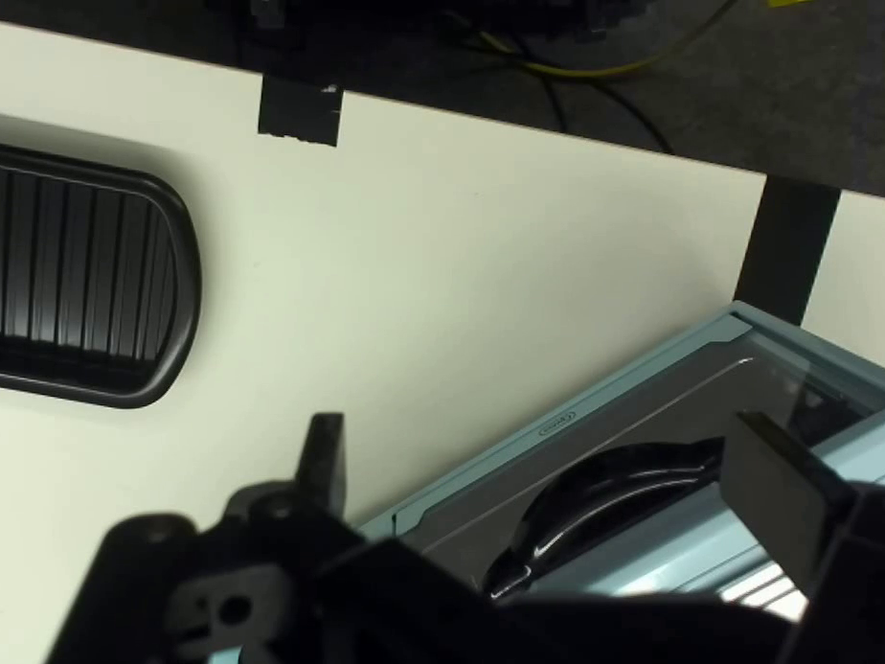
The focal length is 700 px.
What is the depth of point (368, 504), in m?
0.511
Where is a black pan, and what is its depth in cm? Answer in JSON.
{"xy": [10, 259], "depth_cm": 45.5}
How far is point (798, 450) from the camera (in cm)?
13.5
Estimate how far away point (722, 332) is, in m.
0.426
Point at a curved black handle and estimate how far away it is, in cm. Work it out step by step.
Location: (593, 479)
Opposite edges: (503, 553), (701, 441)
Span in the image = sqrt((701 - 503)**2 + (553 - 441)**2) = 227 px
Real span ~ 10.1 cm
Depth = focal length * real span / span in the image = 700 * 10.1 / 227 = 31.1 cm
